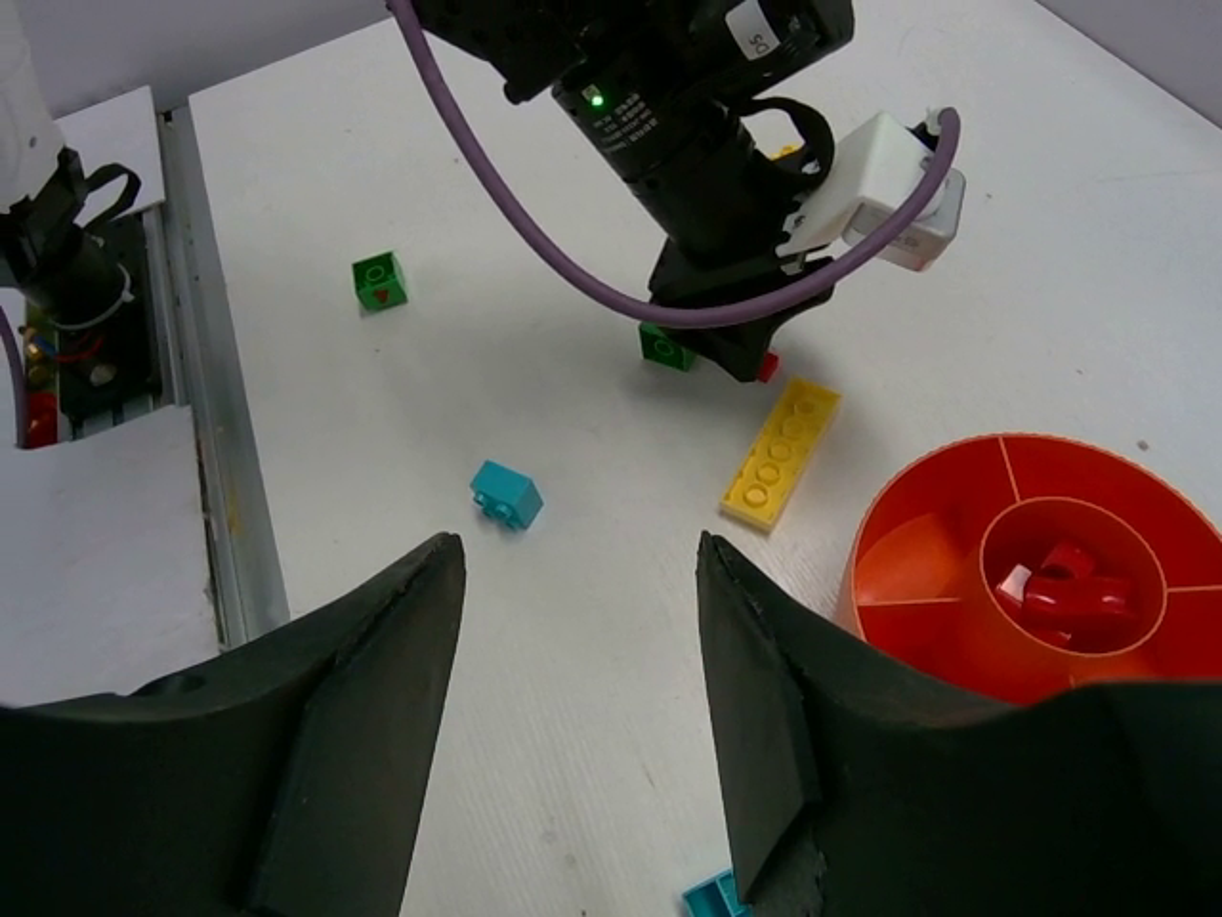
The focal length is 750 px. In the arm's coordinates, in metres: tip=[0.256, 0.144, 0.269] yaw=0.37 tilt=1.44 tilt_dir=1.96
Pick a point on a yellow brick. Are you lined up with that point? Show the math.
Yellow brick: pixel (757, 497)
Going straight down, the gripper lands at: (658, 772)
Gap right in the picture ≈ 0.060 m
Gap up in the picture ≈ 0.143 m
Picture right, in the arm's axes = (cos(yaw), sin(yaw)) = (cos(0.37), sin(0.37)) = (0.932, 0.362)
Picture up, in the arm's axes = (-sin(yaw), cos(yaw)) = (-0.362, 0.932)
Move = gap right · picture right + gap up · picture up = 0.060 · (0.932, 0.362) + 0.143 · (-0.362, 0.932) = (0.004, 0.155) m
Target = tip + move = (0.256, 0.144) + (0.004, 0.155) = (0.260, 0.299) m
Length of the move = √(0.004² + 0.155²) = 0.155 m
Lined up (within 0.02 m)? 0.155 ≥ 0.02, so no
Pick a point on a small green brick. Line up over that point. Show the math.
Small green brick: pixel (659, 348)
Going straight down, the gripper lands at: (658, 772)
Gap right in the picture ≈ 0.008 m
Gap up in the picture ≈ 0.248 m
Picture right, in the arm's axes = (cos(yaw), sin(yaw)) = (cos(0.37), sin(0.37)) = (0.932, 0.362)
Picture up, in the arm's axes = (-sin(yaw), cos(yaw)) = (-0.362, 0.932)
Move = gap right · picture right + gap up · picture up = 0.008 · (0.932, 0.362) + 0.248 · (-0.362, 0.932) = (-0.082, 0.234) m
Target = tip + move = (0.256, 0.144) + (-0.082, 0.234) = (0.174, 0.378) m
Length of the move = √((-0.082)² + 0.234²) = 0.248 m
Already lined up (within 0.02 m)? 0.248 ≥ 0.02, so no
